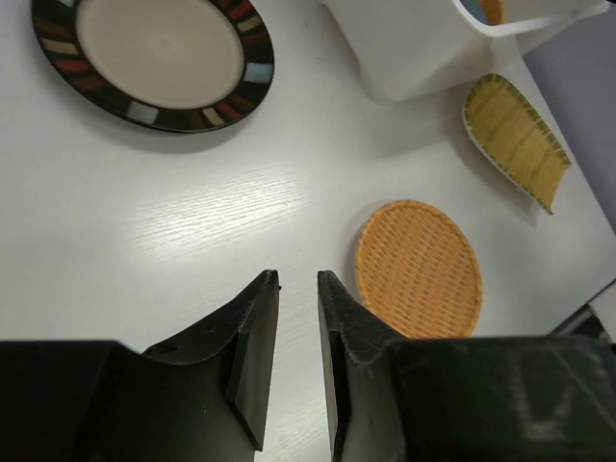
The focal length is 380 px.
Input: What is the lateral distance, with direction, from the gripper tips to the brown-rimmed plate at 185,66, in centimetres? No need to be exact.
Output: 12 cm left.
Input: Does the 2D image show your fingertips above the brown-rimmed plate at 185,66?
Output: No.
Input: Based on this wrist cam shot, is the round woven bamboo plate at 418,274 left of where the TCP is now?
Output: No.
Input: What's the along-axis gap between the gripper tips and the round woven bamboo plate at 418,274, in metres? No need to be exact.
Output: Approximately 0.16 m.
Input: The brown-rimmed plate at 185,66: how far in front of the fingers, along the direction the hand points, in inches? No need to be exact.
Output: Approximately 12 in.
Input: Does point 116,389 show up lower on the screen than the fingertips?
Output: Yes.
